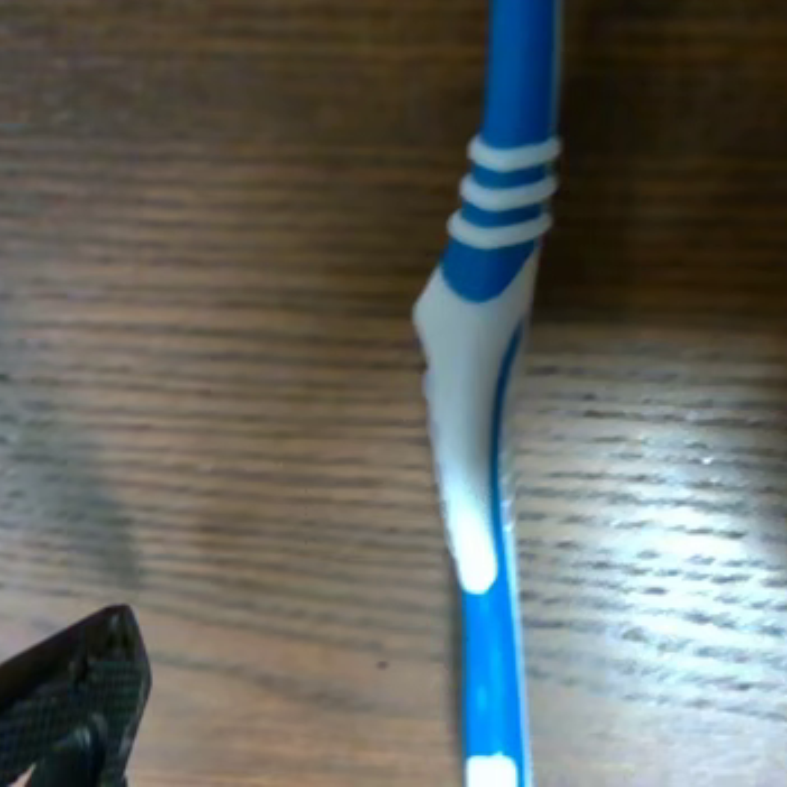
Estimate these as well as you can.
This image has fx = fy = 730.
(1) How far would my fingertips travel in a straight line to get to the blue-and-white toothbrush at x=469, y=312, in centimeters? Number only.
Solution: 4.8
